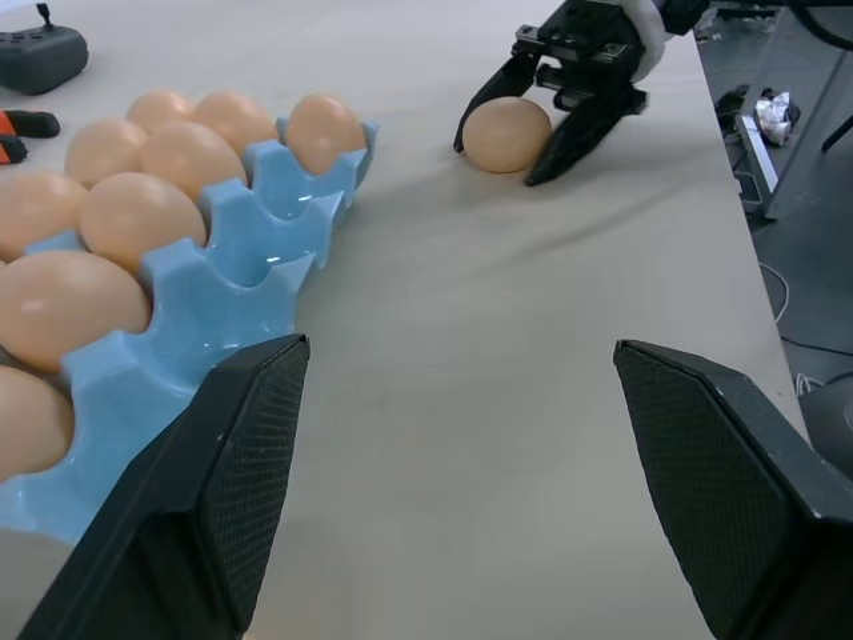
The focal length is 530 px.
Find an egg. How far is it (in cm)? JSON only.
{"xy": [324, 130], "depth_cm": 26.4}
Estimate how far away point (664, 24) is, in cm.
28.5
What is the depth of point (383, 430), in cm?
17.6
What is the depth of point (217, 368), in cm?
7.6
